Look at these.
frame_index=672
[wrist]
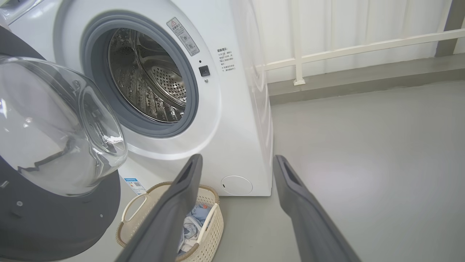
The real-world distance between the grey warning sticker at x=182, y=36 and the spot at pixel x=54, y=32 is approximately 334 millimetres.
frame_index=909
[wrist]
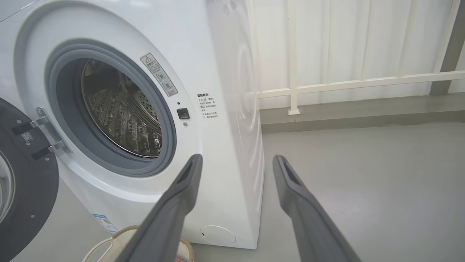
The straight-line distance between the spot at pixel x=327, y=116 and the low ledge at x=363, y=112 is 198 millimetres.
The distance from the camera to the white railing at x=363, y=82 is 976 millimetres.
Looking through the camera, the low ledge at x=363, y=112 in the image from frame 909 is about 1026 millimetres away.
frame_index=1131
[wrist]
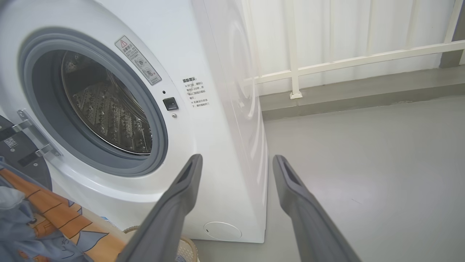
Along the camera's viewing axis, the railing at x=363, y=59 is 909 millimetres out.
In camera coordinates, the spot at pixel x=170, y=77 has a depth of 262 millimetres.
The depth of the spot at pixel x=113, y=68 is 286 millimetres.
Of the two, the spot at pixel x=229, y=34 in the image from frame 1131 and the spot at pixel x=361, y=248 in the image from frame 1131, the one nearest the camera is the spot at pixel x=229, y=34 in the image from frame 1131.
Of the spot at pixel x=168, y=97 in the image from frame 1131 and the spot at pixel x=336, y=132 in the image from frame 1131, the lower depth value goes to the spot at pixel x=168, y=97 in the image from frame 1131.
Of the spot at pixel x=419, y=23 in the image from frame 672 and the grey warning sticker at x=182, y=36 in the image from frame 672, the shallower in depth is the grey warning sticker at x=182, y=36 in the image from frame 672.
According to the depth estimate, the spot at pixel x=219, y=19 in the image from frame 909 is 277 millimetres from the camera.
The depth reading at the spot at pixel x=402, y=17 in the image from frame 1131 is 799 millimetres.
